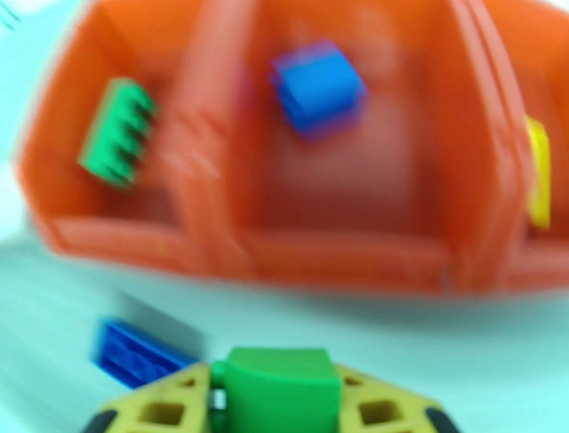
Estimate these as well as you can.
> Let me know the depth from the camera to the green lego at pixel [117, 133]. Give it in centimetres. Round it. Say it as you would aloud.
Eighteen centimetres.
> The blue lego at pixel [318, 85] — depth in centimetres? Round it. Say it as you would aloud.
Seventeen centimetres.
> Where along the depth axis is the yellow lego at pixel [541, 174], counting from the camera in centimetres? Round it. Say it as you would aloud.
Fifteen centimetres.
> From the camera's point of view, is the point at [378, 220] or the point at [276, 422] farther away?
The point at [378, 220].
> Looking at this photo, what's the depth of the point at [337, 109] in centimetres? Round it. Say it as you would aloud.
Eighteen centimetres.
